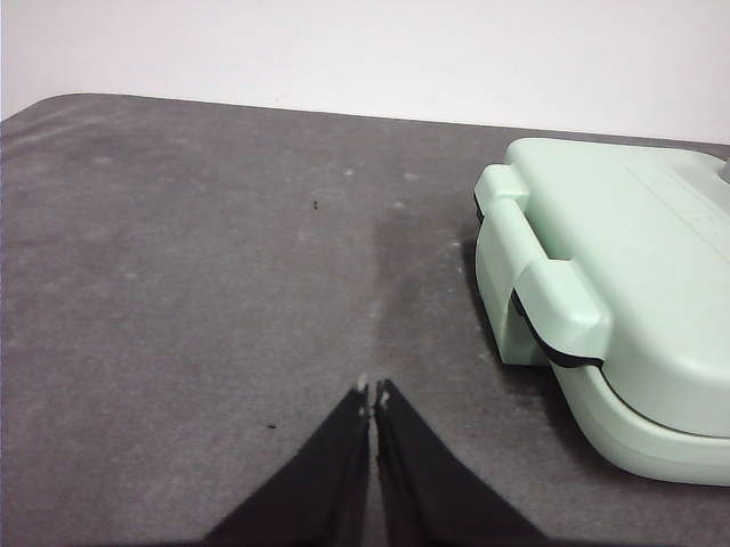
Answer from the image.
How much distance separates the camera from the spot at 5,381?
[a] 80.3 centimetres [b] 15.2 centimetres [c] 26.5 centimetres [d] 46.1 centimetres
[c] 26.5 centimetres
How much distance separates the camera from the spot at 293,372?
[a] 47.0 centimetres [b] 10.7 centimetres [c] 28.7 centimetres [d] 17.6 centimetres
[c] 28.7 centimetres
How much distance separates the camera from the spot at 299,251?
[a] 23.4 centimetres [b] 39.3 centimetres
[b] 39.3 centimetres
